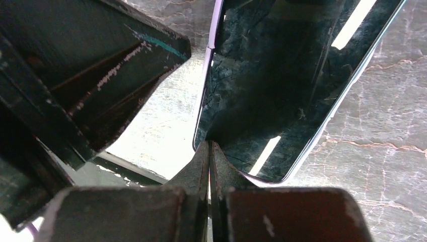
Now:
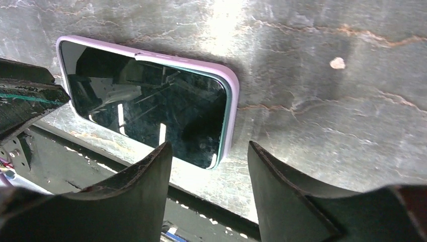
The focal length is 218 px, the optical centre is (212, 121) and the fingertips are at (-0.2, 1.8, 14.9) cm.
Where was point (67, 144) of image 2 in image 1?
[100, 163]
